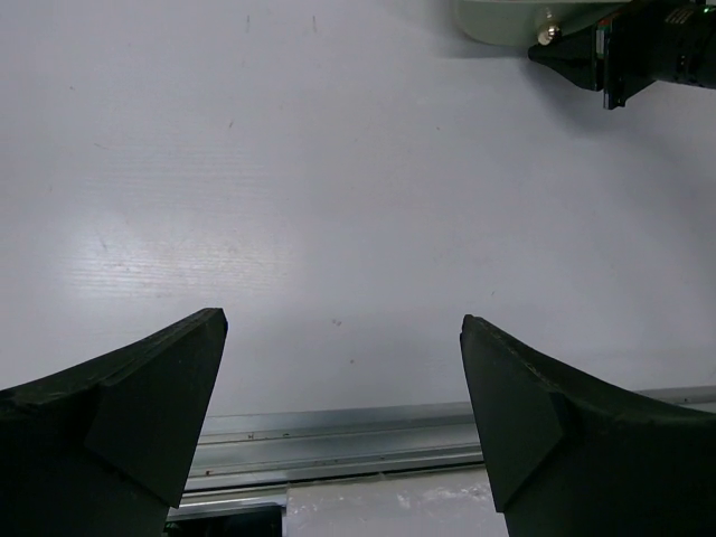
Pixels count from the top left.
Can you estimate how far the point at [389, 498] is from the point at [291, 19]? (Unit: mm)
475 mm
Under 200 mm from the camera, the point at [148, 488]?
Yep
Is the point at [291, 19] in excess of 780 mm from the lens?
Nope
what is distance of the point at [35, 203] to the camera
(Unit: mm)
379 mm
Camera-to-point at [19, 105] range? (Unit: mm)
381 mm
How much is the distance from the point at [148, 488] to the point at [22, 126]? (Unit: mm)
414 mm
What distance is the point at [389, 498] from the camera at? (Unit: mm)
415 mm
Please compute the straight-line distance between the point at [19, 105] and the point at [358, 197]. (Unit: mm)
310 mm
